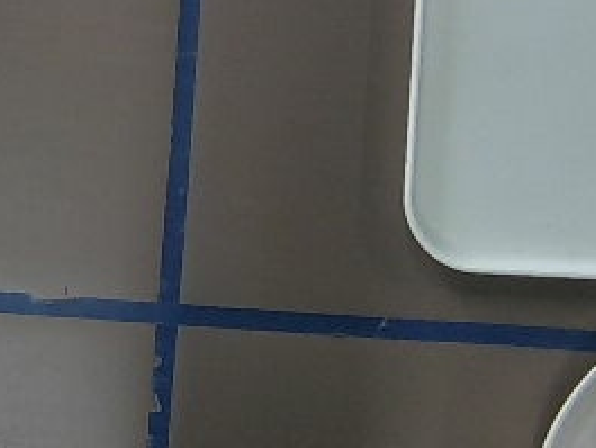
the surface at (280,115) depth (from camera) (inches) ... 19.1
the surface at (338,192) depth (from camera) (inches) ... 19.3
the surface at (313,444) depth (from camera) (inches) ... 19.3
